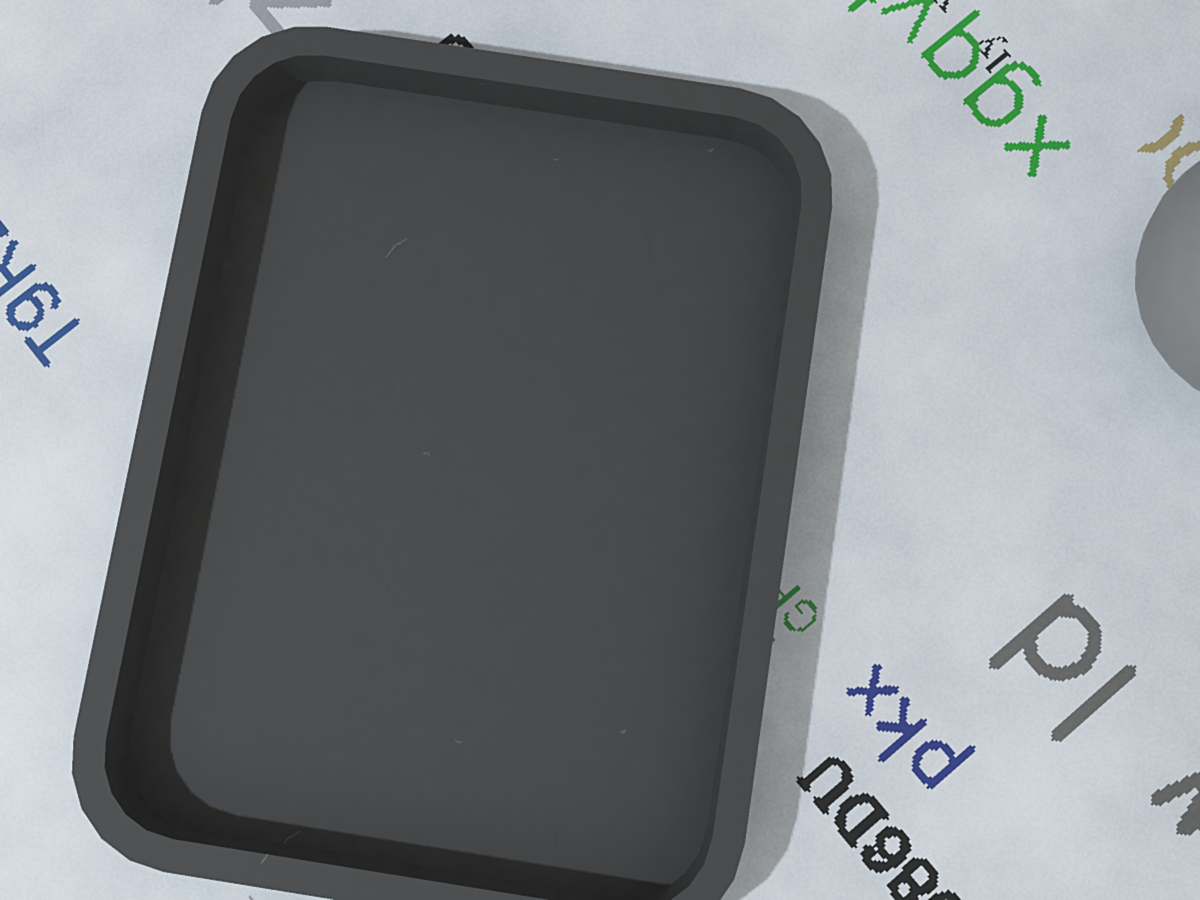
<question>How far is the surface at (53,396) from me, looking through this camera?</question>
<answer>About 33.8 cm</answer>
<question>What is the Euclidean distance between the surface at (53,396) and the tray at (459,480)?</question>
<answer>About 10.6 cm</answer>
<question>How far into the scene is the surface at (365,57), counting from the camera?</question>
<answer>About 33.0 cm</answer>
<question>What's the 3D distance the surface at (694,611) to the surface at (825,666)?</question>
<answer>About 3.5 cm</answer>
<question>From this vantage point, how far off is the surface at (71,94)?</question>
<answer>About 34.9 cm</answer>
<question>Quick check: how far is the surface at (71,94) from the surface at (365,57)?</question>
<answer>About 8.3 cm</answer>
